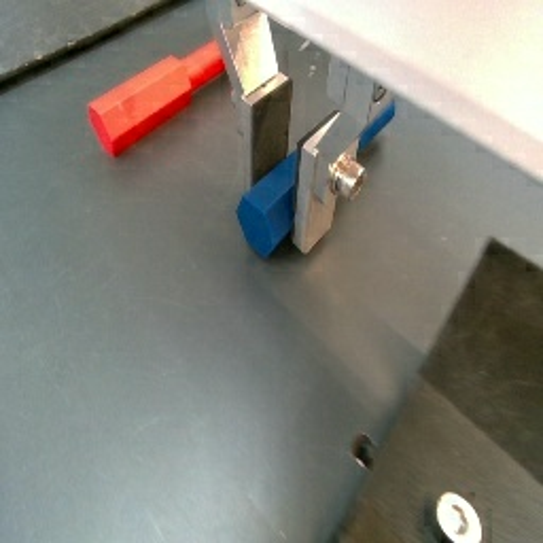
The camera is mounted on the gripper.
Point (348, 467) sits 0.104 m from the camera.
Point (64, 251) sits 0.150 m from the camera.
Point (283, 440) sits 0.109 m from the camera.
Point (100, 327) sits 0.130 m from the camera.
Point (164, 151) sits 0.185 m from the camera.
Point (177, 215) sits 0.160 m from the camera.
